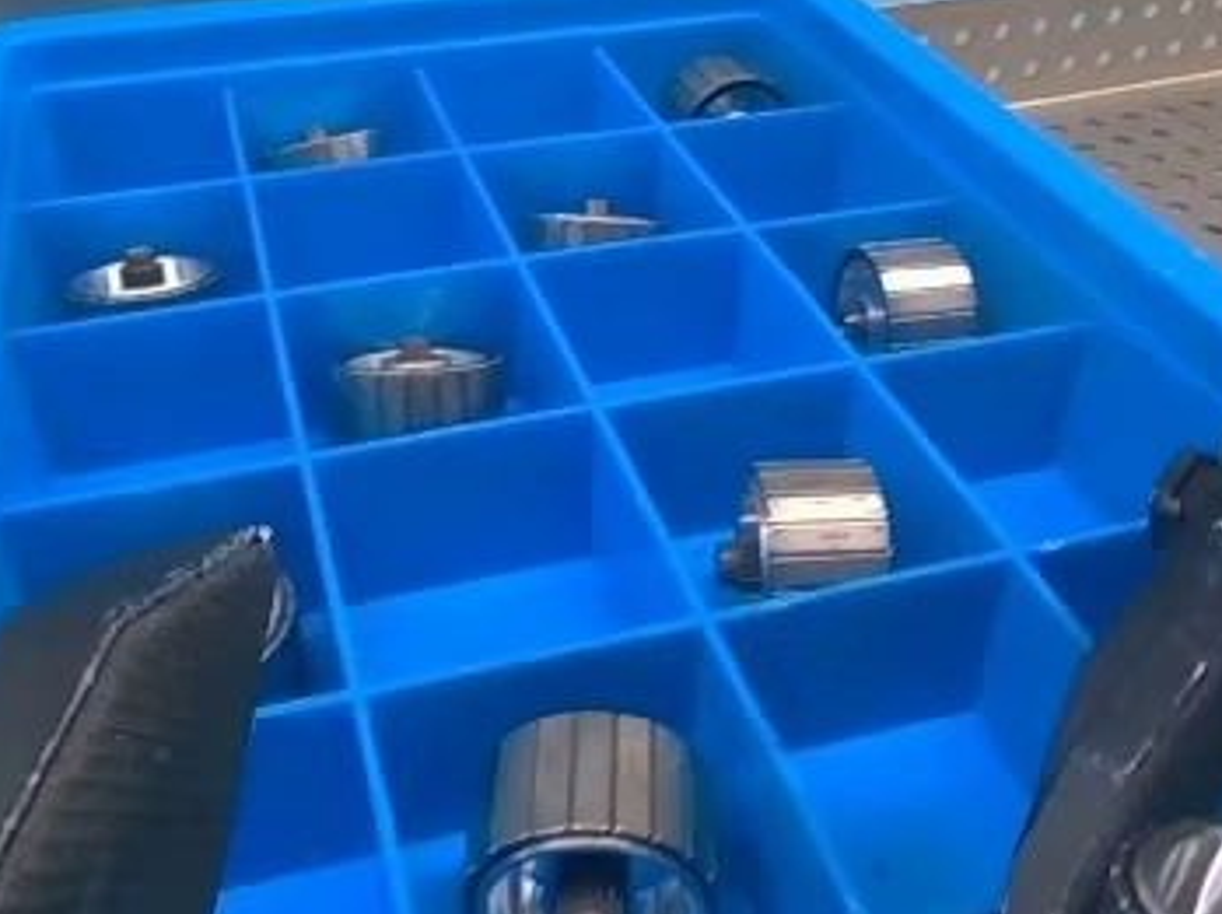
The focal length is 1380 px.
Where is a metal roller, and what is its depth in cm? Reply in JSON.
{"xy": [596, 856], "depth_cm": 18.5}
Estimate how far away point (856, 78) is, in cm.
35.4
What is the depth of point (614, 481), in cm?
24.3
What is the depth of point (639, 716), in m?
0.210
